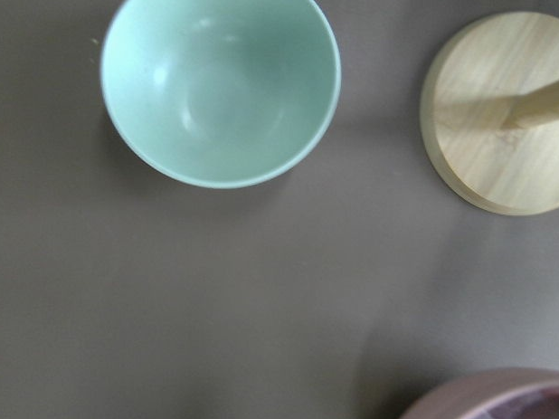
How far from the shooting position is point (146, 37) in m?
0.256

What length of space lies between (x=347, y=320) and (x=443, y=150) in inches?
5.50

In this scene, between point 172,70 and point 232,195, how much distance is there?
95 millimetres

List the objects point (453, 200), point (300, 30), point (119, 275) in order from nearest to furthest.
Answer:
1. point (300, 30)
2. point (119, 275)
3. point (453, 200)

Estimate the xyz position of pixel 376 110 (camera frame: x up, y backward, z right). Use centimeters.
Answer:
(7.2, -30.6, 7.1)

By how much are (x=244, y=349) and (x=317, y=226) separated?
10.1cm

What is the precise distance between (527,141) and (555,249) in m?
0.085

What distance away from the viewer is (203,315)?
0.293 metres

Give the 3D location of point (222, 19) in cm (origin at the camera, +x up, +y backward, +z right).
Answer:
(12.7, -27.9, -3.8)

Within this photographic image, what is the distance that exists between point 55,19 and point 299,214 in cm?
21.7

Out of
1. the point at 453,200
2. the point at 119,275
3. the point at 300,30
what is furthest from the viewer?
the point at 453,200

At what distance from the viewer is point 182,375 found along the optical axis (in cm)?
29.1

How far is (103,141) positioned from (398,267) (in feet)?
0.745

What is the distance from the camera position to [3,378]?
0.921 feet

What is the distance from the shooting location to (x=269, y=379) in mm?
295

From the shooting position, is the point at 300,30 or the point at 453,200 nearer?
the point at 300,30

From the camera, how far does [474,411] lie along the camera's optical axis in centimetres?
20.8

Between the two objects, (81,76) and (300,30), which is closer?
(300,30)

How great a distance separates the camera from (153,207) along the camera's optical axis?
0.955 feet

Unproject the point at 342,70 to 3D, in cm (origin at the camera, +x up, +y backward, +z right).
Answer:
(10.1, -30.4, 4.6)

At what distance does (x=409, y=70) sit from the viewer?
30.8 cm

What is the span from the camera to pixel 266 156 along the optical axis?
0.269m

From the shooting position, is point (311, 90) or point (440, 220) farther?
point (440, 220)
